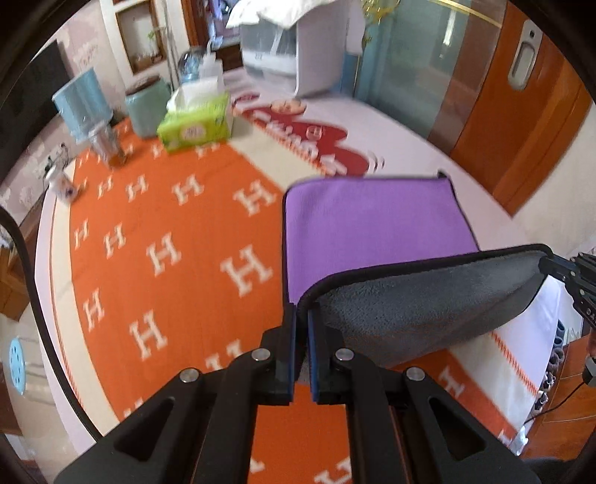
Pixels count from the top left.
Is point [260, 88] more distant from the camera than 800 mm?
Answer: no
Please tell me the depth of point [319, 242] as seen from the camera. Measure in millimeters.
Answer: Around 266 mm.
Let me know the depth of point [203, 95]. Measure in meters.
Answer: The depth is 0.312 m.
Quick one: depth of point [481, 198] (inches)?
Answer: 12.6 in or so.
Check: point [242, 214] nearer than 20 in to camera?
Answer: yes
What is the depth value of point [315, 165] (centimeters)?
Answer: Maybe 33.7 cm.
